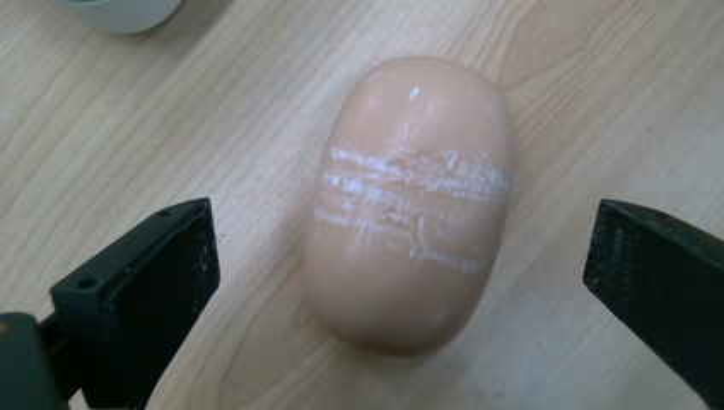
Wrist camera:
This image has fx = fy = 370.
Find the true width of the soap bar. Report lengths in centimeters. 5.7 cm
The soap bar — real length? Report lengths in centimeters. I'd say 9.0 cm.
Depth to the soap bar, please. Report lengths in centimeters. The camera is 10.4 cm from the soap bar.
